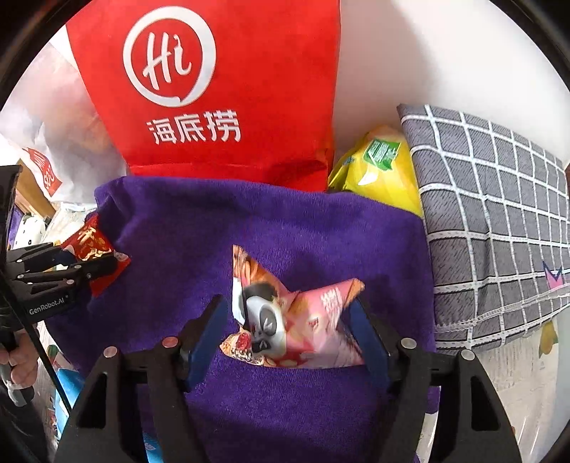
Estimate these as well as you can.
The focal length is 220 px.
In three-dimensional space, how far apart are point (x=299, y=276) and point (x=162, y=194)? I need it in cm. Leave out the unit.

16.5

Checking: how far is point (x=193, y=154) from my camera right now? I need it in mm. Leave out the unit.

170

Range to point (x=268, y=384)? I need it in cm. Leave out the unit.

12.8

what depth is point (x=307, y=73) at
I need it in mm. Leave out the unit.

102

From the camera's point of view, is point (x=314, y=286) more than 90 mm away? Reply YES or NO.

YES

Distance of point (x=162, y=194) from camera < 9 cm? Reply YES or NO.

NO

